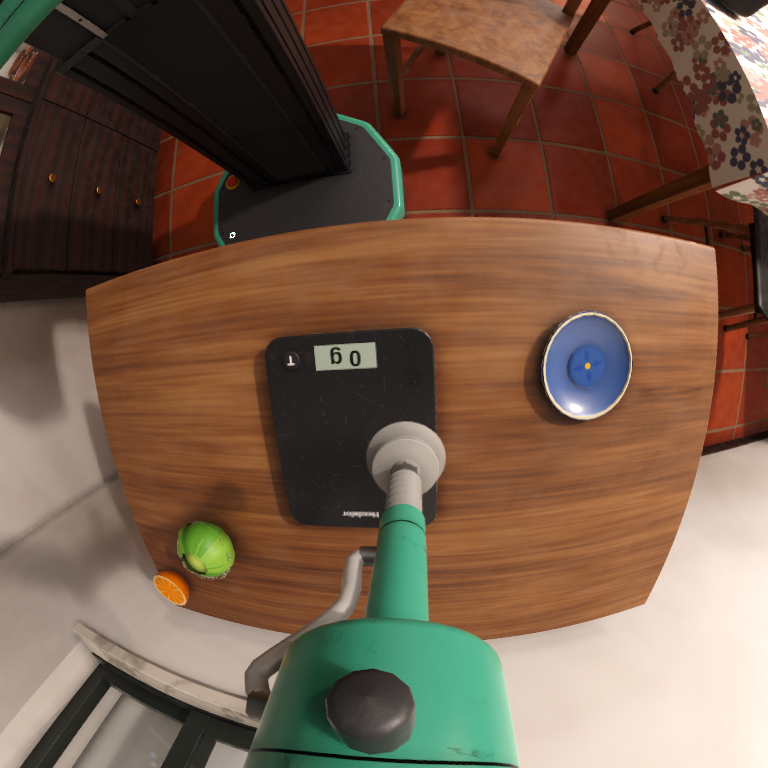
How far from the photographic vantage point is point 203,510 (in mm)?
401

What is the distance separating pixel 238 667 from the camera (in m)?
0.437

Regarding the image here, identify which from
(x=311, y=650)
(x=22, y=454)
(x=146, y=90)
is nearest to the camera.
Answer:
(x=311, y=650)

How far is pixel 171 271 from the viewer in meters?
0.333

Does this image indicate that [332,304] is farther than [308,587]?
No

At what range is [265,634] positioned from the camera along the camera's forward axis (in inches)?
20.94

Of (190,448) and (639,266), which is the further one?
(190,448)

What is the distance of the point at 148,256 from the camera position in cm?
99.5

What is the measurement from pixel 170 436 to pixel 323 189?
699 millimetres

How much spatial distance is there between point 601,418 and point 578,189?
1.019 meters

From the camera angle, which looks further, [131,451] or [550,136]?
[550,136]

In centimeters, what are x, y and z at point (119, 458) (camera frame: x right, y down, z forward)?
(-41.5, 11.7, 40.3)

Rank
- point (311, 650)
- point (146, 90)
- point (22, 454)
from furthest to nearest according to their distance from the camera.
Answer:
point (22, 454)
point (146, 90)
point (311, 650)

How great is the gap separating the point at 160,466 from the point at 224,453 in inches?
4.98

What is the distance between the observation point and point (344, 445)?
1.111ft

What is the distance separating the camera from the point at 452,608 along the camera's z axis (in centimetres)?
40.1

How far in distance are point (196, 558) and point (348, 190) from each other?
84.1 centimetres

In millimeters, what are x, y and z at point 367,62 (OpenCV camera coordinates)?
(-62, -1215, 852)

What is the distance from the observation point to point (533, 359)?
0.320 metres

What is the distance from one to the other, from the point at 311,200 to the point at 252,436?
67.1 cm

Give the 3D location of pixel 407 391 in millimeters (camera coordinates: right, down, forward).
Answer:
(23, 7, 321)

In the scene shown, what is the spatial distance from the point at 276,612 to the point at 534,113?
1.586 metres

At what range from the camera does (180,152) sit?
3.207 ft
